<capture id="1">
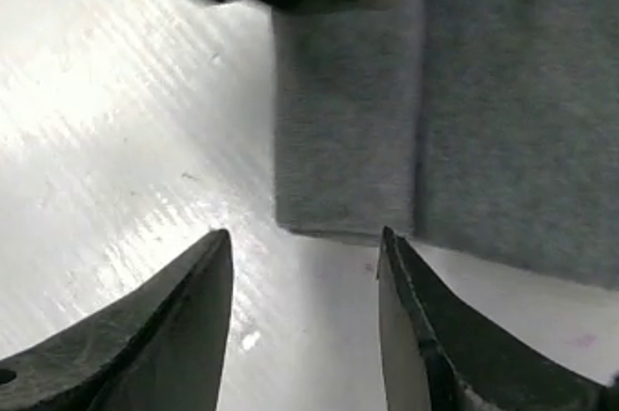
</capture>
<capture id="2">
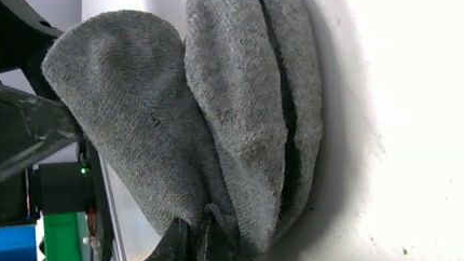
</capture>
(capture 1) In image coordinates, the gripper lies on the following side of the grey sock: left.
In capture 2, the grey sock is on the left.
